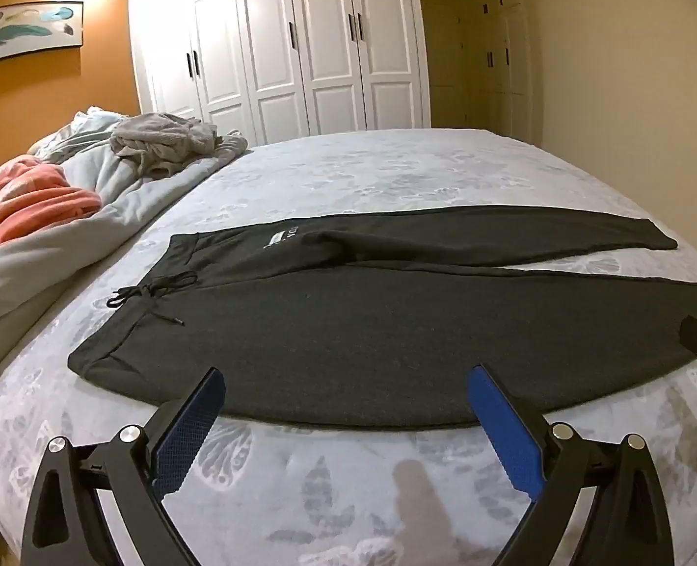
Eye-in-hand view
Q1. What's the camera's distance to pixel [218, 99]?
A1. 1.9 m

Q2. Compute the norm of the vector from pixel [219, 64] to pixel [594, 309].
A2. 2.6 m

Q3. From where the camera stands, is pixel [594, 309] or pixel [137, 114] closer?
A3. pixel [594, 309]

